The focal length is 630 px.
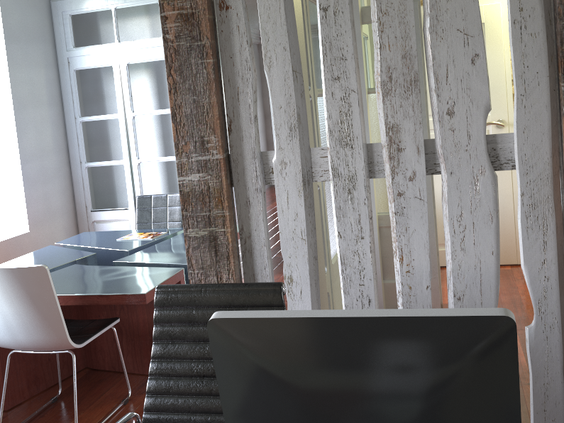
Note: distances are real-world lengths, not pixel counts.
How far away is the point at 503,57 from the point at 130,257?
3.38 meters

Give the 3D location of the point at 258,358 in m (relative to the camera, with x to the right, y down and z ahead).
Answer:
(-0.04, 0.23, 1.03)

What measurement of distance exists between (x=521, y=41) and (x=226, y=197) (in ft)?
3.58

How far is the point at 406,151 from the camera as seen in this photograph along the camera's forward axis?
80.5 inches

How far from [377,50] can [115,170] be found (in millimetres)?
4718

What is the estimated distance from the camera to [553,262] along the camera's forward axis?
199 centimetres

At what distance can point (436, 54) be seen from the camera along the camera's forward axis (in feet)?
6.44

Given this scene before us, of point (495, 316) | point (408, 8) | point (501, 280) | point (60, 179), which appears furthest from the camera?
point (60, 179)

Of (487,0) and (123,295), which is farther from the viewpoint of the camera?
(487,0)

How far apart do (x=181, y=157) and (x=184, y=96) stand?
214mm

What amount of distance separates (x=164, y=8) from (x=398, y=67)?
0.83 m

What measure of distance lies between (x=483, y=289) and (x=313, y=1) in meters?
1.78

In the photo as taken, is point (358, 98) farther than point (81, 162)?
No

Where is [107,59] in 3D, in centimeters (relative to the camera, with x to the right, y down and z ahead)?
(-160, -140, 572)

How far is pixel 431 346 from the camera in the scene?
96 cm

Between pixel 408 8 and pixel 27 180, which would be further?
pixel 27 180

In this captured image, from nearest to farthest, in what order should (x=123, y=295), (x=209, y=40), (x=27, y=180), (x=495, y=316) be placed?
(x=495, y=316) → (x=209, y=40) → (x=123, y=295) → (x=27, y=180)

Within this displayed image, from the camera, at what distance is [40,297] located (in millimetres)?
3039

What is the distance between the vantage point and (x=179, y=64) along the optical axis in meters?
2.15

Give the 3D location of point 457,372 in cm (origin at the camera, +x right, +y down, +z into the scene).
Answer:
(26, 24, 96)

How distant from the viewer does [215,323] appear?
1045 millimetres

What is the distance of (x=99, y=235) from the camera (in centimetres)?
505

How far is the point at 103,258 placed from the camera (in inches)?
180
